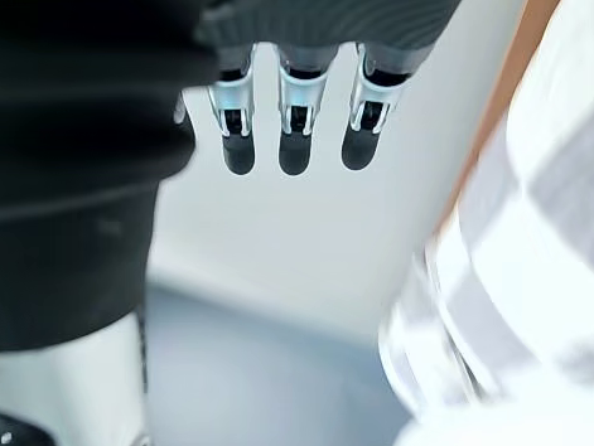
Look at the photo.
Query: Point <240, 76> is how far from the camera? Roughly is fine.
Result: 137 mm
Query: Point <240, 103> is how far from the camera? Roughly is fine.
Result: 154 mm
Query: Point <247, 96> is how far from the camera? Roughly is fine.
Result: 151 mm
Query: Point <348, 14> is how far from the camera? Roughly is fine.
Result: 68 mm
Query: Point <37, 350> is how far from the camera? Roughly is fine.
Result: 59 mm
Query: Point <370, 13> is how far from the camera? Roughly is fine.
Result: 70 mm
Query: I need to know: is point <129, 363> over 200 mm from the camera? Answer yes or no.
Result: no
Query: How far apart, point to point, are point <247, 96> and point <240, 103>? Roughly is fine.
Result: 5 mm
